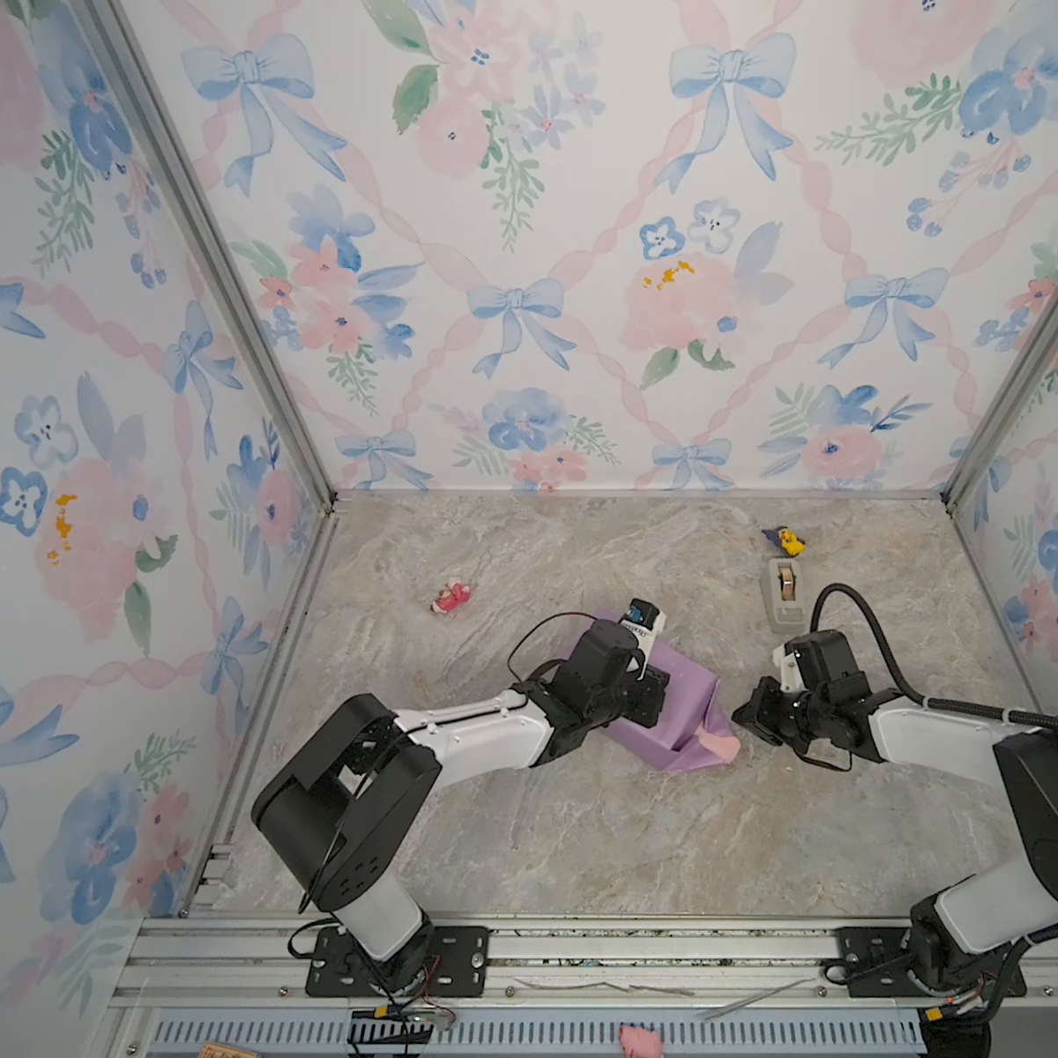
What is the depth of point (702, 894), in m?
0.807
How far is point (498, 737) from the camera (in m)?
0.575
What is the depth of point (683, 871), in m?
0.825
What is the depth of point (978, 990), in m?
0.736
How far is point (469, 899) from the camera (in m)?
0.804
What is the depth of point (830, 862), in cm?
83.4
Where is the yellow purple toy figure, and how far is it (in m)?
(792, 545), 1.145 m
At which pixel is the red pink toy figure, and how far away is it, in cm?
(456, 593), 106.6 cm
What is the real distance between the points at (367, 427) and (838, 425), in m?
0.839
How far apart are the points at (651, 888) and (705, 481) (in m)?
0.739
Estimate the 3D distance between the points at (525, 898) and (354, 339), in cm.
85.1
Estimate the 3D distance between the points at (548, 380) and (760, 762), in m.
0.683
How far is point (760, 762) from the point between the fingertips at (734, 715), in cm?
7.2
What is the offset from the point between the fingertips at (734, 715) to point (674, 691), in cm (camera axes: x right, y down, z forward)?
-9.1, -4.3, -4.3
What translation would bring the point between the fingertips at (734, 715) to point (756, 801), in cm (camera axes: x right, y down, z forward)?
1.7, 10.1, -6.3
